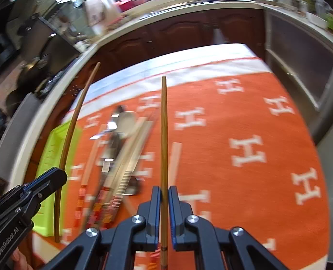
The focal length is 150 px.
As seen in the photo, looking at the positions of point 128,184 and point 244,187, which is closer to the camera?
point 244,187

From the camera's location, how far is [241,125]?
214 millimetres

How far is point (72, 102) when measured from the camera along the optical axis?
0.590 metres

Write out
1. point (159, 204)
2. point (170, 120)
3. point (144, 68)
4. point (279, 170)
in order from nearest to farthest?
point (159, 204) → point (279, 170) → point (170, 120) → point (144, 68)

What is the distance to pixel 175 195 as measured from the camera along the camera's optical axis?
10.0 centimetres

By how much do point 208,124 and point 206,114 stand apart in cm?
2.3

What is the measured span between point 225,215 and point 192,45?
0.942m

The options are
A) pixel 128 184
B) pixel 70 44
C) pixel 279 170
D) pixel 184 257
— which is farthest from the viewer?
pixel 70 44

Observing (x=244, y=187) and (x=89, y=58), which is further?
(x=89, y=58)

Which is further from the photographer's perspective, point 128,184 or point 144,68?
point 144,68

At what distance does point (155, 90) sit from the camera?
0.337 m

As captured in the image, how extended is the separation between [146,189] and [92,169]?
0.138 metres

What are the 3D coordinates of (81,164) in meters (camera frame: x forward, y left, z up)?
(0.289, 0.194, -0.063)

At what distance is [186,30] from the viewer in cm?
71.9

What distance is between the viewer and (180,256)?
13.6cm

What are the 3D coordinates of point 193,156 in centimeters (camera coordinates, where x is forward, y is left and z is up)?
(21.3, -3.9, -3.1)

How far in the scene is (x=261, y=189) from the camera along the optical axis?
0.497ft

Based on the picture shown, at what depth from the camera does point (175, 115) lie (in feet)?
0.891

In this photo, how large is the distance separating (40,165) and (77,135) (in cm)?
14.3

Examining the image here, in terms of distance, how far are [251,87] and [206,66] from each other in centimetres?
13.4

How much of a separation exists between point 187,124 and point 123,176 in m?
0.138

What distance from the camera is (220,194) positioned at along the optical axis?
0.554 ft

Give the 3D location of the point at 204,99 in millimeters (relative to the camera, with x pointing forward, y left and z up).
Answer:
(272, -73, 70)
